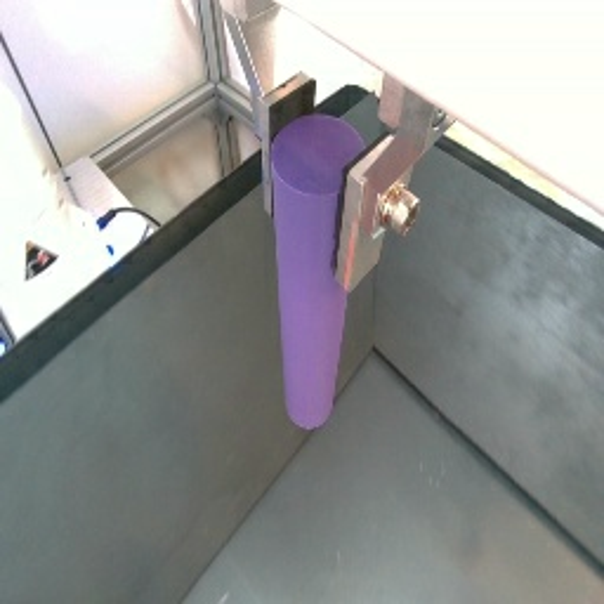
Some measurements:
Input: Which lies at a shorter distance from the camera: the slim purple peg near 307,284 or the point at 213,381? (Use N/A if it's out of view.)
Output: the slim purple peg near 307,284
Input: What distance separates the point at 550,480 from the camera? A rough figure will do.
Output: 38 centimeters
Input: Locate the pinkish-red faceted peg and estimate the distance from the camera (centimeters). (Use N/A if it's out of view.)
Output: N/A
